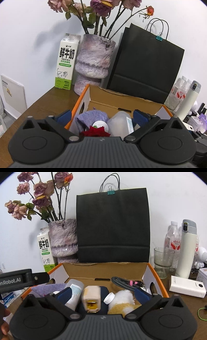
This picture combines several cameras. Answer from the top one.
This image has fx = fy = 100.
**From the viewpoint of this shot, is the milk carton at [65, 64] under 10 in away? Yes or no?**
no

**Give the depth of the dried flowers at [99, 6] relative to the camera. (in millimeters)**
188 mm

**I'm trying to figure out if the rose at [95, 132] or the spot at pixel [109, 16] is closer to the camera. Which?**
the rose at [95, 132]

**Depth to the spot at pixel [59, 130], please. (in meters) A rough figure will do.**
0.07 m

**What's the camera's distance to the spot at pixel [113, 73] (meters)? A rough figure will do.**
0.35 m

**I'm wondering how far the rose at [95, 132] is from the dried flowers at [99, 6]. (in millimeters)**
305 mm

